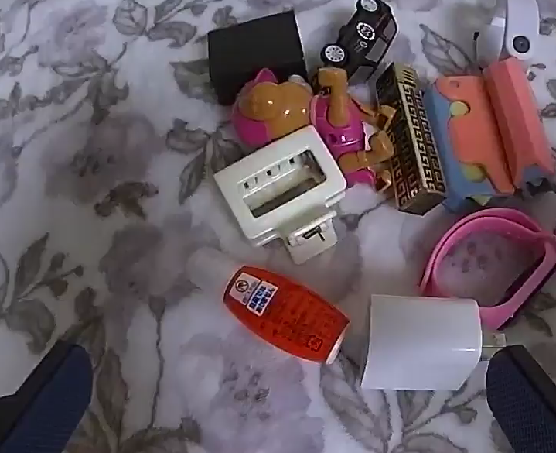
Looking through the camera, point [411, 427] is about 18 cm away.
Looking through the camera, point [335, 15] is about 28 cm away.
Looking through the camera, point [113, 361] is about 21 cm away.
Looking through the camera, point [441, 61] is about 25 cm away.
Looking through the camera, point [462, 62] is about 25 cm away.
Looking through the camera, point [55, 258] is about 23 cm away.
